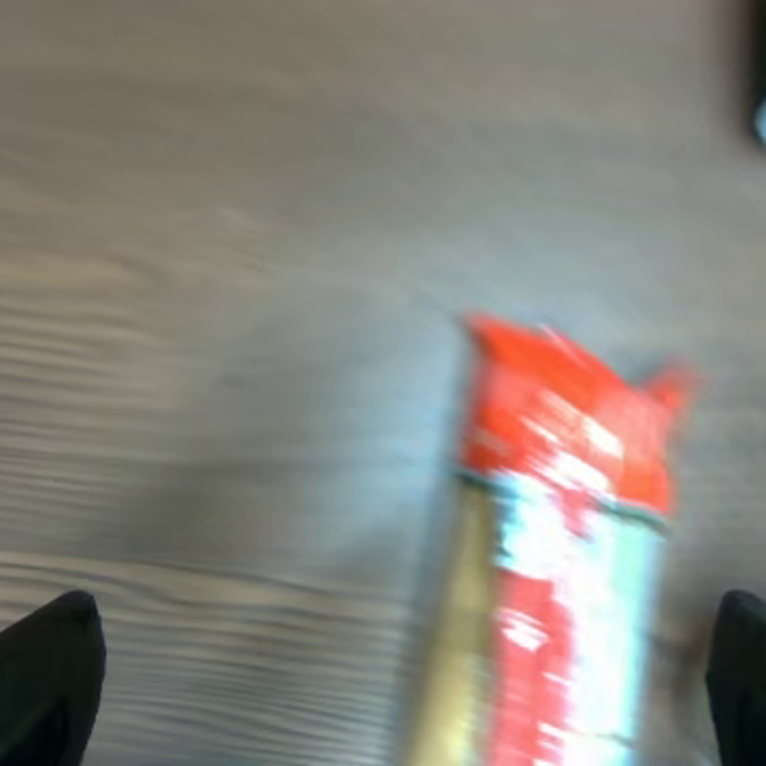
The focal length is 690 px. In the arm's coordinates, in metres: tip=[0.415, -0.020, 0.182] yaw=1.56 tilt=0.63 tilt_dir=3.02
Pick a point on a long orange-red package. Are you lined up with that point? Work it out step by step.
Long orange-red package: pixel (533, 669)
Going straight down, the gripper lands at: (354, 546)
Gap right in the image ≈ 0.063 m
Gap up in the image ≈ -0.040 m
Image right, in the arm's axes = (cos(yaw), sin(yaw)) = (cos(1.56), sin(1.56)) = (0.011, 1.000)
Image up, in the arm's axes = (-sin(yaw), cos(yaw)) = (-1.000, 0.011)
Move = gap right * image right + gap up * image up = 0.063 * (0.011, 1.000) + (-0.040) * (-1.000, 0.011) = (0.041, 0.063) m
Goal = tip + move = (0.415, -0.020) + (0.041, 0.063) = (0.456, 0.043) m
Distance to move = sqrt(0.041^2 + 0.063^2) = 0.075 m
Lined up (within 0.02 m)? 0.075 >= 0.02, so no
